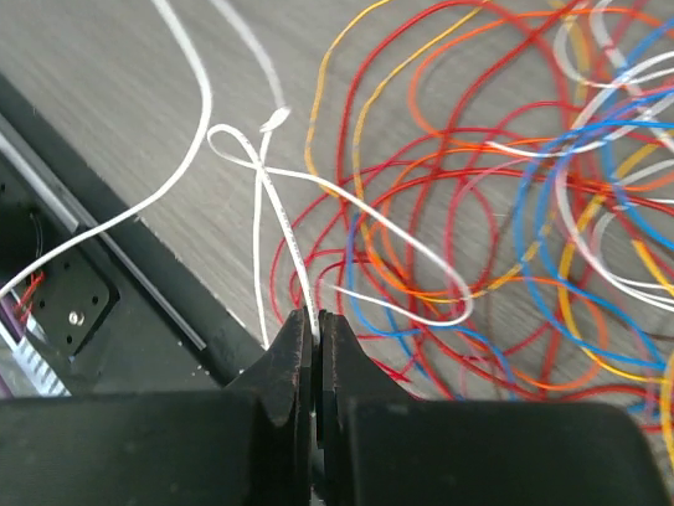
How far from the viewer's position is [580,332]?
0.791 feet

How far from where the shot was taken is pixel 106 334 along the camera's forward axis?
0.357 m

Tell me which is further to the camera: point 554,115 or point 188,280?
point 188,280

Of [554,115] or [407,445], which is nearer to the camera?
[407,445]

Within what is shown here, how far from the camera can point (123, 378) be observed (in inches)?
13.70

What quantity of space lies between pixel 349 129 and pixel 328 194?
0.133 feet

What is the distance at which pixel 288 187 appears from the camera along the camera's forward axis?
30.9cm

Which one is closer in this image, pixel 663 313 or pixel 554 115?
pixel 663 313

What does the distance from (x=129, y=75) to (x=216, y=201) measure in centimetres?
12.8

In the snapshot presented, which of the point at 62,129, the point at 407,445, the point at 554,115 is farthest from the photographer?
the point at 62,129

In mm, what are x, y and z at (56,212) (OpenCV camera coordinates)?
(-223, -32, 382)

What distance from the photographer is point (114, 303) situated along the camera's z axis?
13.97 inches

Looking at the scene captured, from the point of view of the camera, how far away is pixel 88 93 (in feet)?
1.241

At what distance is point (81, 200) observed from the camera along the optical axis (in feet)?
1.244

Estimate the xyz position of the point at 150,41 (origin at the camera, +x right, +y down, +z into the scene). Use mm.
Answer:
(-137, -156, 357)

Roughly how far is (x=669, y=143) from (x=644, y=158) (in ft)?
0.047

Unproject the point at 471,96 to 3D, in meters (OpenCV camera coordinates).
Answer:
(0.073, -0.086, 0.268)

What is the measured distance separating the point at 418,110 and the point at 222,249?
15.3cm

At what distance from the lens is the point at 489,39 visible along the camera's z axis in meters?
0.266

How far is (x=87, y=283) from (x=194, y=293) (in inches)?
3.36

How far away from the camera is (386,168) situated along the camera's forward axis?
0.932ft

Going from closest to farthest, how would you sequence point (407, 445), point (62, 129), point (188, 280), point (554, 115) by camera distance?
point (407, 445) < point (554, 115) < point (188, 280) < point (62, 129)

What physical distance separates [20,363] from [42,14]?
29.1cm
